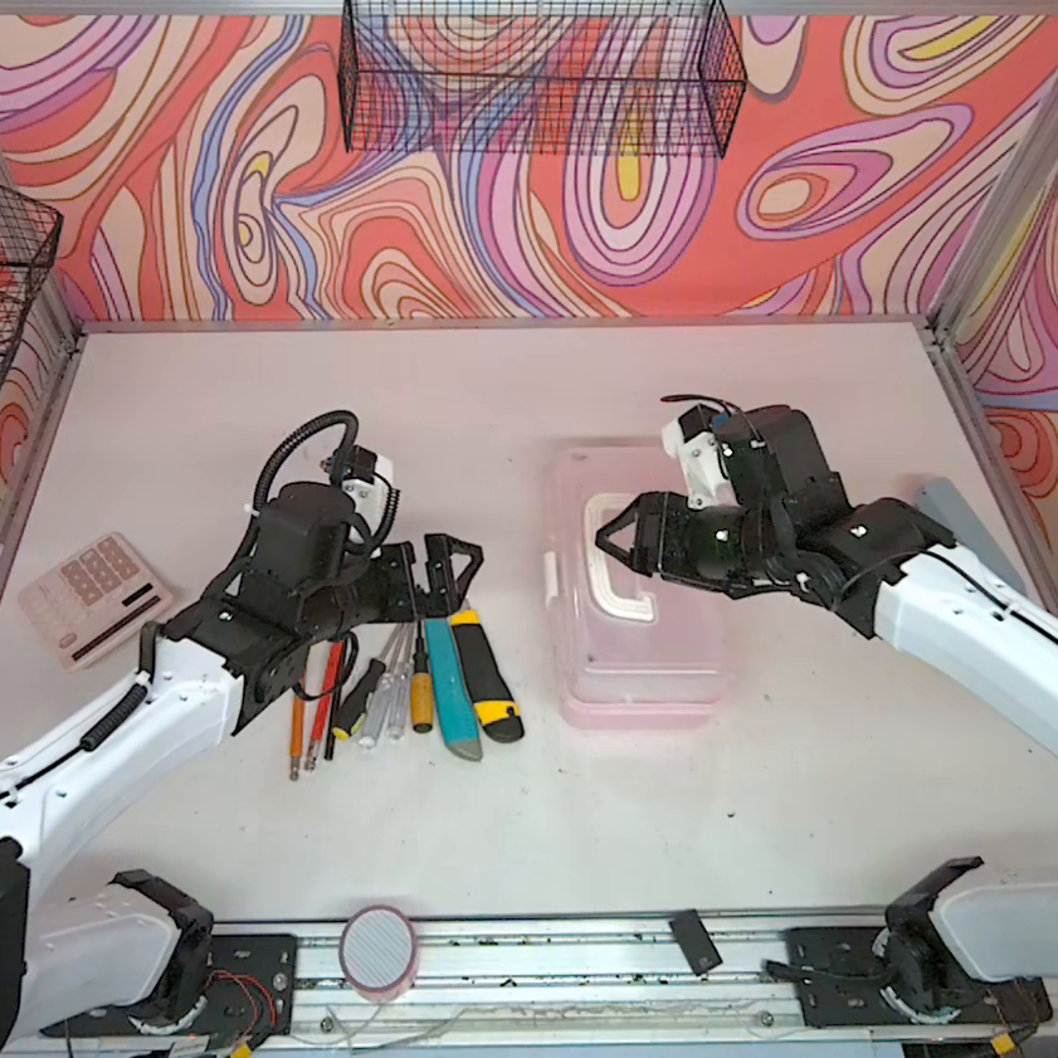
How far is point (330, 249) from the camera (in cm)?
118.8
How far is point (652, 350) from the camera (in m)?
1.254
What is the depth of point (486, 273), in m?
1.228
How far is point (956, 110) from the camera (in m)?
1.055
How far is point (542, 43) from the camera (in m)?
0.996
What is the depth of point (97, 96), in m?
1.024
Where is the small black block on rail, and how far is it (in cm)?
(701, 954), 76.1 cm
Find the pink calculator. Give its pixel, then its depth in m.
(97, 596), 0.952 m
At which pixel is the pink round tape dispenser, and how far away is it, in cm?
(380, 954), 71.5 cm
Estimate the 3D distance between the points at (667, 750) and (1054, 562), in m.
0.539
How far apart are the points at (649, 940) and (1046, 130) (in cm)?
95.1
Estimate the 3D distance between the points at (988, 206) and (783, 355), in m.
0.304
